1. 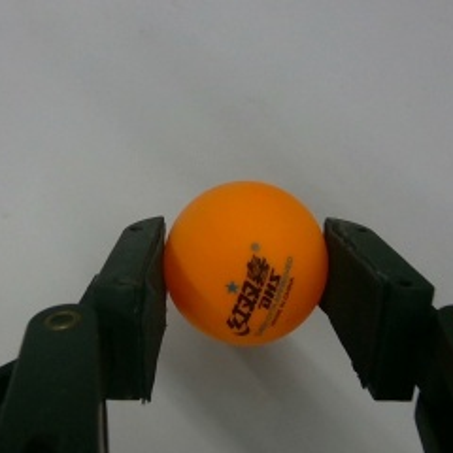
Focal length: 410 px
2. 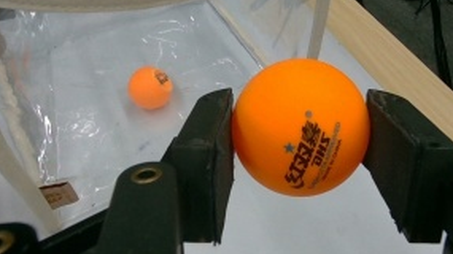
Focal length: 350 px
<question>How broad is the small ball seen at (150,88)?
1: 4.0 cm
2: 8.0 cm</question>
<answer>1</answer>
